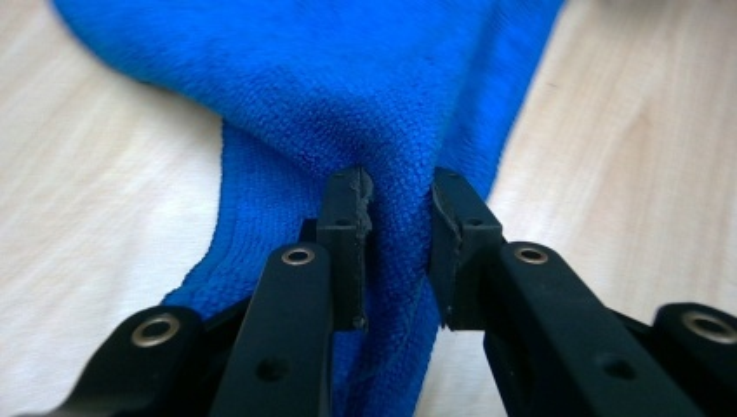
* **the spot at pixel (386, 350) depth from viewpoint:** 94 millimetres
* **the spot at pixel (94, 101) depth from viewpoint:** 132 millimetres
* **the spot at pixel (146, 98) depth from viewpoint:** 134 millimetres
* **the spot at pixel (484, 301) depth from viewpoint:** 78 millimetres
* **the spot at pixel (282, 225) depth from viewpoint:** 107 millimetres
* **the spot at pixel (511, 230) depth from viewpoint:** 128 millimetres
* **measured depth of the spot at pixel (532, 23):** 163 millimetres
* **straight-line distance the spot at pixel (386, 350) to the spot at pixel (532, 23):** 150 millimetres
